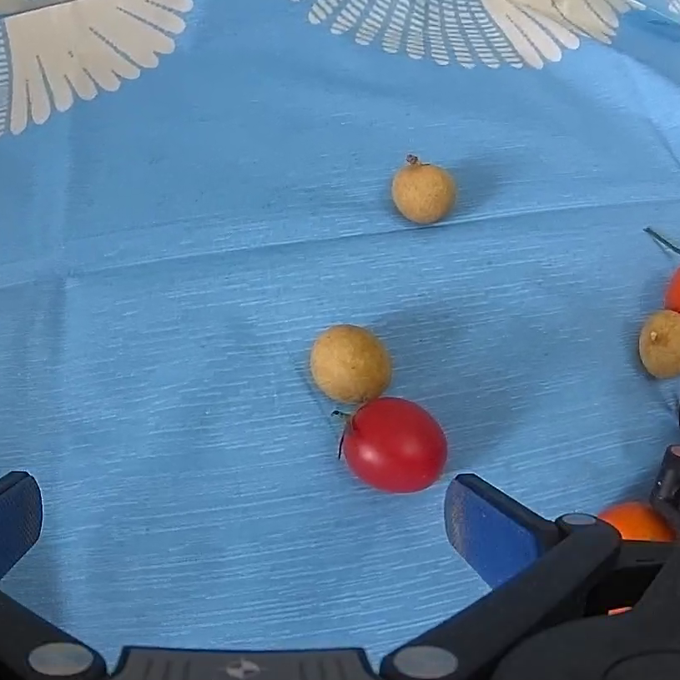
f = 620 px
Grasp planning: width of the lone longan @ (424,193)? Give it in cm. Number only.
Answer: 2.8
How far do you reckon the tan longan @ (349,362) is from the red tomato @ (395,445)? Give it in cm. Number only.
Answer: 3.4
